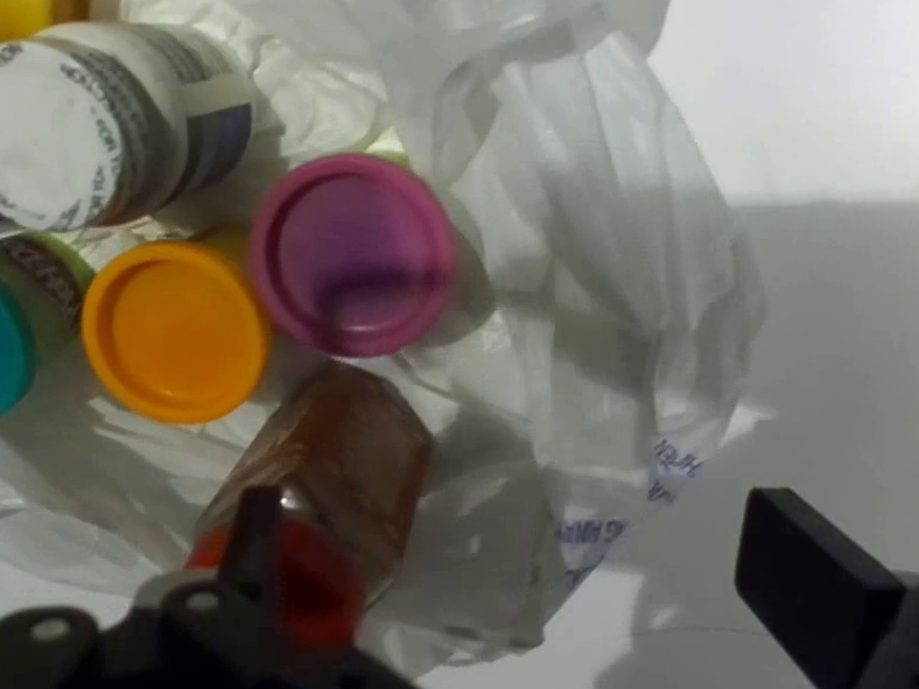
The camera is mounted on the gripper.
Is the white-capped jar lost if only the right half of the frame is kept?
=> yes
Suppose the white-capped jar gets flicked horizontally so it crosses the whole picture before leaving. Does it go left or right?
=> right
